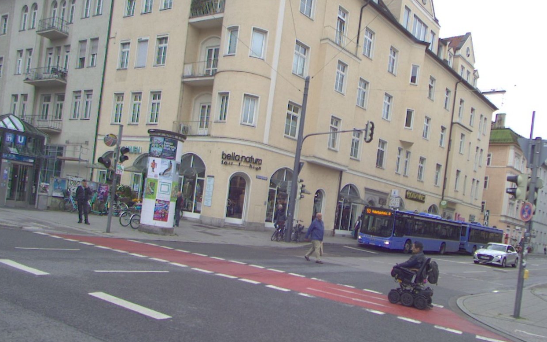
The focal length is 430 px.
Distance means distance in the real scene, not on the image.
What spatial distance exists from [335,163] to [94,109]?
18866mm

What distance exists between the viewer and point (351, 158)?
109 ft

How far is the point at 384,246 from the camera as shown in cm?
2770

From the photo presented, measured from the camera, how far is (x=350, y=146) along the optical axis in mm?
32398

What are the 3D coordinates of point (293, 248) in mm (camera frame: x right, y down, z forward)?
(1041, 3709, 21521)

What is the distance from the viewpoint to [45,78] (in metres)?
37.4

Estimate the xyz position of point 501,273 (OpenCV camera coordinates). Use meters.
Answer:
(11.81, 5.05, 21.47)

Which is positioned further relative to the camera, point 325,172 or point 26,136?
point 325,172

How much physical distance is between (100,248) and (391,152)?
2964 centimetres

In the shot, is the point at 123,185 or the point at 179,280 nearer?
the point at 179,280

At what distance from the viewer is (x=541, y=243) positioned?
249 ft

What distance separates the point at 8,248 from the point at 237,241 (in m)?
11.0

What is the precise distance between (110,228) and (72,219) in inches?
140

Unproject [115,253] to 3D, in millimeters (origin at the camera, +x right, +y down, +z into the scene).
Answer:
(-3984, 2012, 11091)

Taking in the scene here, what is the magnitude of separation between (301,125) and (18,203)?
1445 centimetres

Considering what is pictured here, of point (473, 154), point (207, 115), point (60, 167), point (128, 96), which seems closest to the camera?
point (207, 115)

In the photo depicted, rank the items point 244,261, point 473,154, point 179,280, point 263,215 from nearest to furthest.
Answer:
point 179,280 → point 244,261 → point 263,215 → point 473,154

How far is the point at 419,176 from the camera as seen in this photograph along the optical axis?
41.6 metres

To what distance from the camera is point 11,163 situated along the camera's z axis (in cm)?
2102

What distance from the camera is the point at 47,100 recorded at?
40.7m

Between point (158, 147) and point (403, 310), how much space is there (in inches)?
513

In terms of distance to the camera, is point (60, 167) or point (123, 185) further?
point (60, 167)

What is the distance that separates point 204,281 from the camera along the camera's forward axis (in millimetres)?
8665
